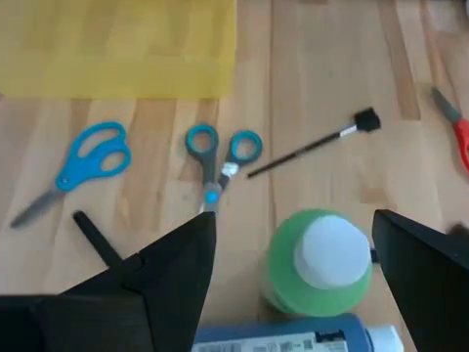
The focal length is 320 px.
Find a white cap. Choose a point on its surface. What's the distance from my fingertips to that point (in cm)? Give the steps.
Where the fingertips would meet: pixel (301, 229), depth ~ 10.9 cm
White cap: pixel (330, 255), depth ~ 11.7 cm
Ahead = object depth - fingertip depth = 11.7 - 10.9 = 0.8 cm
Right of the fingertips ~ 1.2 cm
Down from the fingertips ~ 1.1 cm
Distance = sqrt(ahead**2 + right**2 + down**2) = sqrt(0.8**2 + 1.2**2 + 1.1**2) = 1.8 cm
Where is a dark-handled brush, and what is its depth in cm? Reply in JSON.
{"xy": [365, 117], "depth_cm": 33.6}
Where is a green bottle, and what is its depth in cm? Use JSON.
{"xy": [316, 282], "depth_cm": 11.9}
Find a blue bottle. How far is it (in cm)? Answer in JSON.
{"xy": [337, 333], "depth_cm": 21.4}
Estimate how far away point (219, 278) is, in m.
0.27
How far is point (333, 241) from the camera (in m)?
0.12
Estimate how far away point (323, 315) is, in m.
0.14
